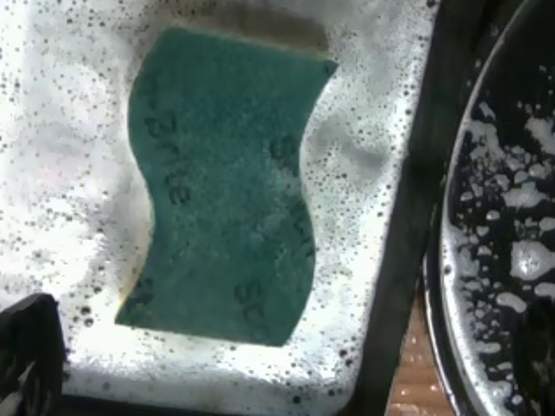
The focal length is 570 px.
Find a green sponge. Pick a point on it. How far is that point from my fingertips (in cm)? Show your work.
Where the fingertips would meet: at (282, 329), depth ≈ 9.5 cm
Green sponge: at (224, 96), depth ≈ 21.2 cm
Forward = object depth − fingertip depth = 21.2 − 9.5 = 11.7 cm
Right of the fingertips ≈ -2.3 cm
Down from the fingertips ≈ -4.5 cm
Distance = √(forward² + right² + down²) = √(11.7² + (-2.3)² + (-4.5)²) = 12.7 cm
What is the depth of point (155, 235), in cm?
21.5
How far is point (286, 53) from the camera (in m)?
0.21
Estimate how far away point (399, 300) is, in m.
0.25
